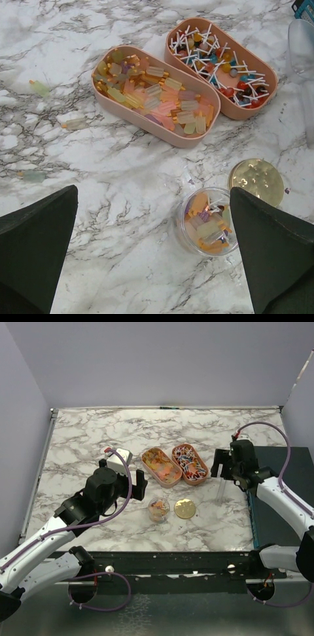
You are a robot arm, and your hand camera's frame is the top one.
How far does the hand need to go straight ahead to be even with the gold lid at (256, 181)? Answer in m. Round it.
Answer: 0.14 metres.
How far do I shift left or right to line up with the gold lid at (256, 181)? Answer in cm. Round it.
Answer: Right: 14 centimetres.
